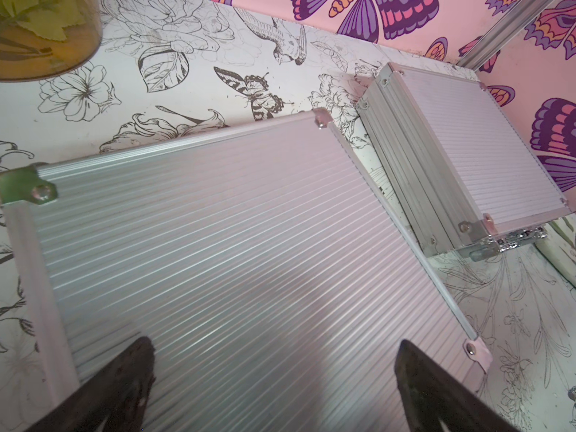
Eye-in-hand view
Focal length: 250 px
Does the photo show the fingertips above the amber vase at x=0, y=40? No.
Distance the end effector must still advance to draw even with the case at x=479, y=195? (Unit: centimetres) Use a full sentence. Along where the gripper points, the separation between its tips and the case at x=479, y=195 is 15.7 centimetres.
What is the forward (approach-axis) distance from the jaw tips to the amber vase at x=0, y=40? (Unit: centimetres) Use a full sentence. Along the tool axis, the amber vase at x=0, y=40 sits beyond the tool tip by 14.2 centimetres.
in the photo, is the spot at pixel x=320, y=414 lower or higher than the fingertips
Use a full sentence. The spot at pixel x=320, y=414 is lower in the photo.
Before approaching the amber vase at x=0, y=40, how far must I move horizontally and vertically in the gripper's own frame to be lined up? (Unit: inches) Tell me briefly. You'd move 7.6 inches left and 4.5 inches up.
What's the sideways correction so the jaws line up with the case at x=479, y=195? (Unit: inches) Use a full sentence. The left/right displacement of the case at x=479, y=195 relative to the tool tip is 7.8 inches right.
